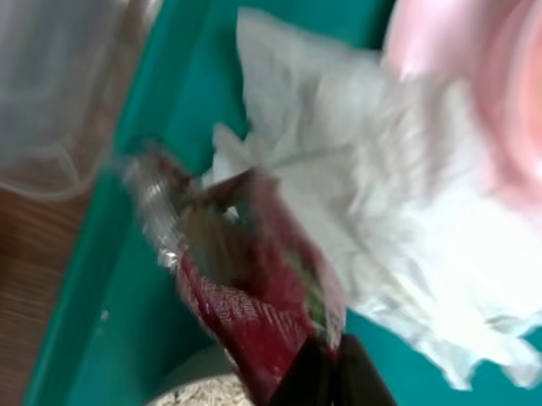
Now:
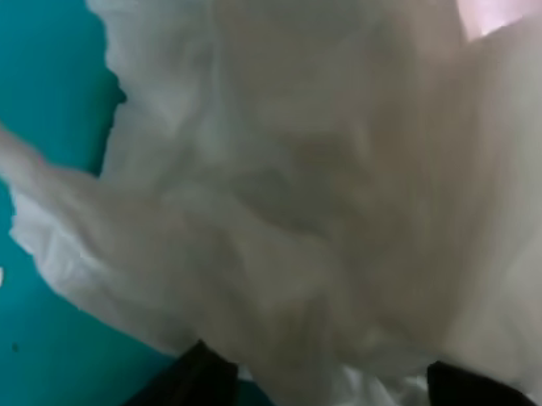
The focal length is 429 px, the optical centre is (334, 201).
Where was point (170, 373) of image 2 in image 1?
on the gripper
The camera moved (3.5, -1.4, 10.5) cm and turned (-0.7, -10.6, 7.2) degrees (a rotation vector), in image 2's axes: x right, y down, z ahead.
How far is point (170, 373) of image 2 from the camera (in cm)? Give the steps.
Same point in image 1: it moves with the camera, so can't triangulate
Depth by eye ≈ 7.0 cm
